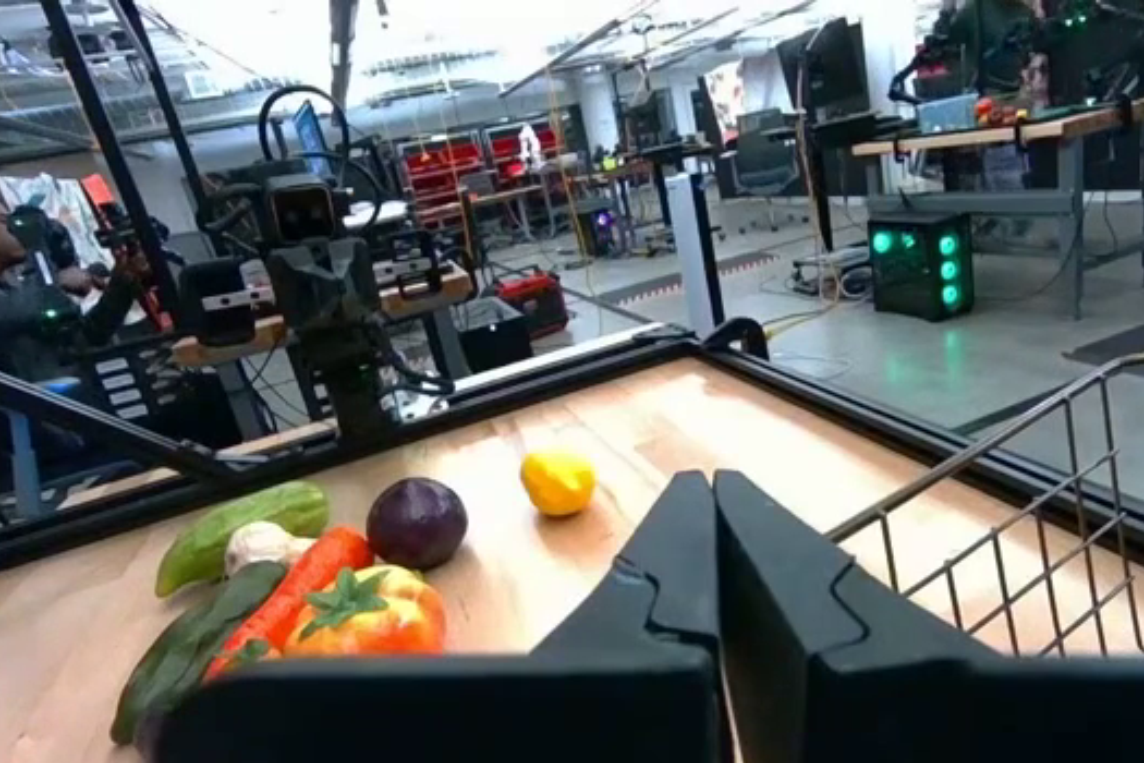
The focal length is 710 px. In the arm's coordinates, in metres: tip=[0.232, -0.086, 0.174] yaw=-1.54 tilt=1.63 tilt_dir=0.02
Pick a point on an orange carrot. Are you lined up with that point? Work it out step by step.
Orange carrot: pixel (308, 574)
Spot straight below the gripper: below the picture
Error right in the picture ≈ -0.246 m
Error up in the picture ≈ 0.301 m
Picture right, in the arm's axes = (cos(yaw), sin(yaw)) = (cos(-1.54), sin(-1.54)) = (0.031, -1.000)
Picture up, in the arm's axes = (-sin(yaw), cos(yaw)) = (1.000, 0.031)
Move = error right × picture right + error up × picture up = -0.246 × (0.031, -1.000) + 0.301 × (1.000, 0.031) = (0.293, 0.255) m
Goal = tip + move = (0.232, -0.086) + (0.293, 0.255) = (0.525, 0.169) m
Distance to move = √(0.293² + 0.255²) = 0.388 m
Lined up (within 0.02 m)? 0.388 ≥ 0.02, so no
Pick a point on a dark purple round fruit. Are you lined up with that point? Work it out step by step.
Dark purple round fruit: pixel (419, 522)
Spot straight below the gripper: below the picture
Error right in the picture ≈ -0.179 m
Error up in the picture ≈ 0.333 m
Picture right, in the arm's axes = (cos(yaw), sin(yaw)) = (cos(-1.54), sin(-1.54)) = (0.031, -1.000)
Picture up, in the arm's axes = (-sin(yaw), cos(yaw)) = (1.000, 0.031)
Move = error right × picture right + error up × picture up = -0.179 × (0.031, -1.000) + 0.333 × (1.000, 0.031) = (0.327, 0.189) m
Goal = tip + move = (0.232, -0.086) + (0.327, 0.189) = (0.559, 0.103) m
Distance to move = √(0.327² + 0.189²) = 0.378 m
Lined up (within 0.02 m)? 0.378 ≥ 0.02, so no
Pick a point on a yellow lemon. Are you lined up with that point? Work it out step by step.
Yellow lemon: pixel (558, 476)
Spot straight below the gripper: below the picture
Error right in the picture ≈ -0.085 m
Error up in the picture ≈ 0.368 m
Picture right, in the arm's axes = (cos(yaw), sin(yaw)) = (cos(-1.54), sin(-1.54)) = (0.031, -1.000)
Picture up, in the arm's axes = (-sin(yaw), cos(yaw)) = (1.000, 0.031)
Move = error right × picture right + error up × picture up = -0.085 × (0.031, -1.000) + 0.368 × (1.000, 0.031) = (0.365, 0.096) m
Goal = tip + move = (0.232, -0.086) + (0.365, 0.096) = (0.597, 0.010) m
Distance to move = √(0.365² + 0.096²) = 0.377 m
Lined up (within 0.02 m)? 0.377 ≥ 0.02, so no
